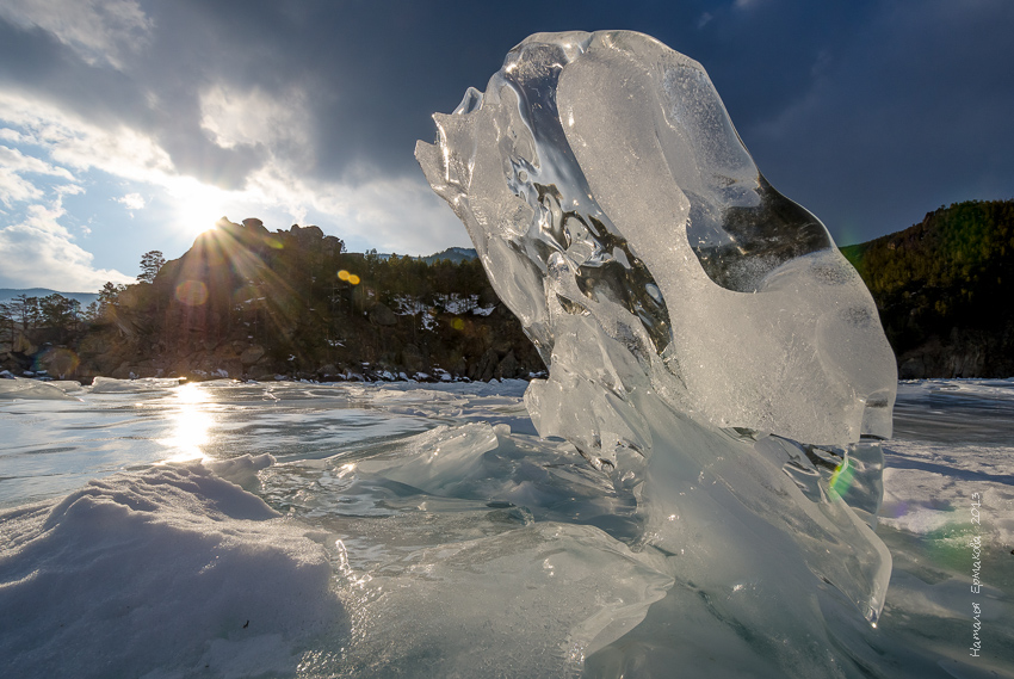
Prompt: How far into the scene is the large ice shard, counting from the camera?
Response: 21.6 inches

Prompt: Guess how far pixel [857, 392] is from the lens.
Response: 19.0 inches

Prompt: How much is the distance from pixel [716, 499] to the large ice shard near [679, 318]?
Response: 7.4 inches

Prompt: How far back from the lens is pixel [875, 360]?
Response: 18.7 inches

